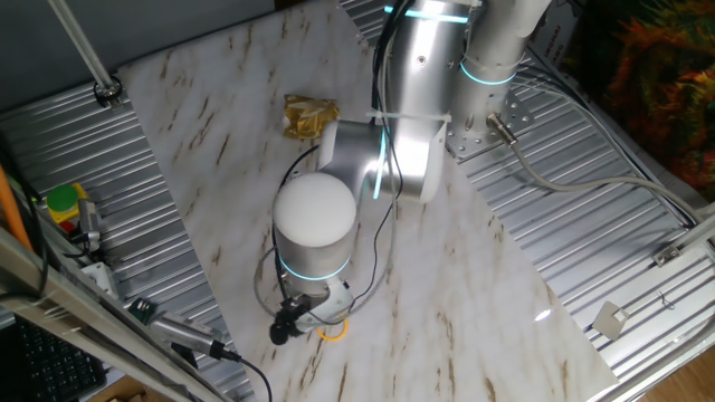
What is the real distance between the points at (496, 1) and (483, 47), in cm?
11.0
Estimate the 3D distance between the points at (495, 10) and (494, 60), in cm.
11.5
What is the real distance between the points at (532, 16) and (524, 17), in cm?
2.5
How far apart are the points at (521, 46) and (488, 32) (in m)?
0.079
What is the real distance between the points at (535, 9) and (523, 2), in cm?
4.7
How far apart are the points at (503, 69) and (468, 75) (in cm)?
7.4
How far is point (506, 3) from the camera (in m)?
0.903
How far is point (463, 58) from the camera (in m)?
1.085
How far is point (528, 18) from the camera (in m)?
0.930
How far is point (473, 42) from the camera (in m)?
1.028
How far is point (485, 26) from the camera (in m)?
0.982
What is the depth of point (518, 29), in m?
0.953
